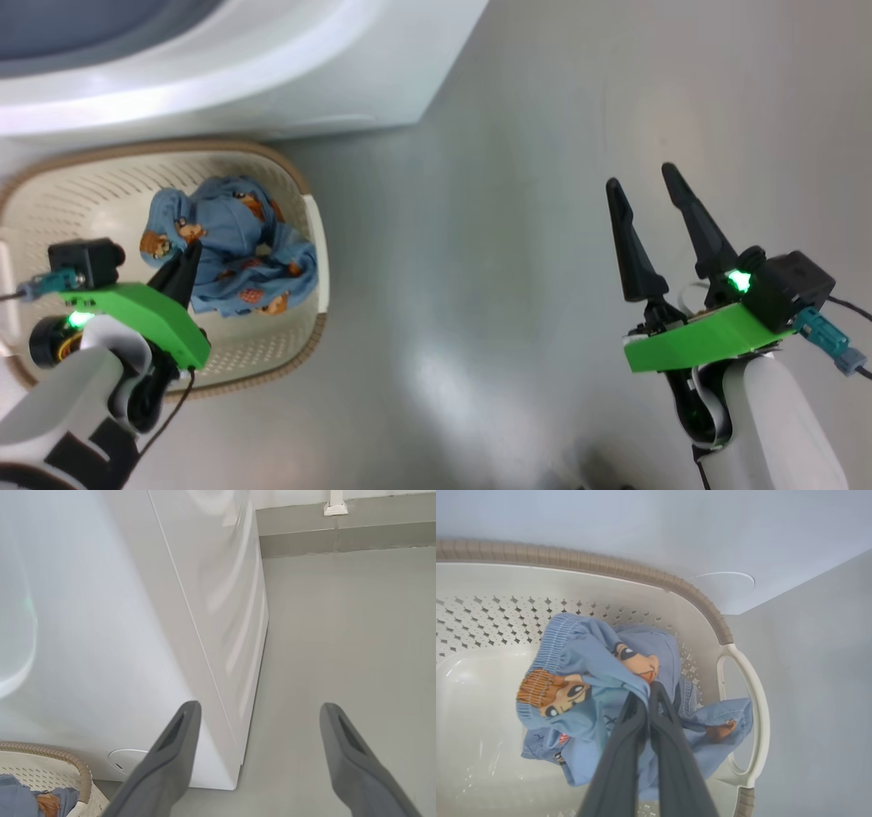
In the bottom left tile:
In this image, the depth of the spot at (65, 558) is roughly 19.6 centimeters.
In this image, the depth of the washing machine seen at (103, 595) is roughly 21.0 centimeters.
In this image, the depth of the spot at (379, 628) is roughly 59.5 centimeters.
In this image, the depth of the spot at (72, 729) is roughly 36.2 centimeters.
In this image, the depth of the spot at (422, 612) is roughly 60.0 centimeters.
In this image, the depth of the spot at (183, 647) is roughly 25.4 centimeters.
